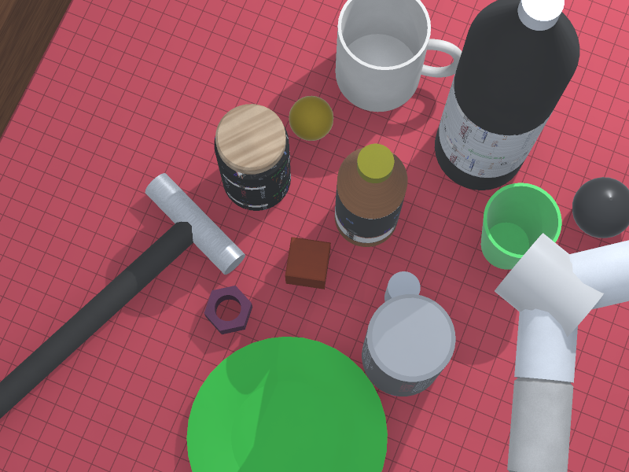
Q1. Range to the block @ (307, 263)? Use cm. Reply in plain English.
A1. 103.9 centimetres or so.

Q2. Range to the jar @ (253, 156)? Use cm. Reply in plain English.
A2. 97.3 centimetres or so.

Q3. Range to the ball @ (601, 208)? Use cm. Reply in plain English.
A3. 103.4 centimetres or so.

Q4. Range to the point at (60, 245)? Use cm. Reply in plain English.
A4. 108.0 centimetres or so.

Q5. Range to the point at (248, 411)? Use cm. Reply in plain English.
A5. 103.7 centimetres or so.

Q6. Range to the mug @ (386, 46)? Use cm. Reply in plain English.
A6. 112.9 centimetres or so.

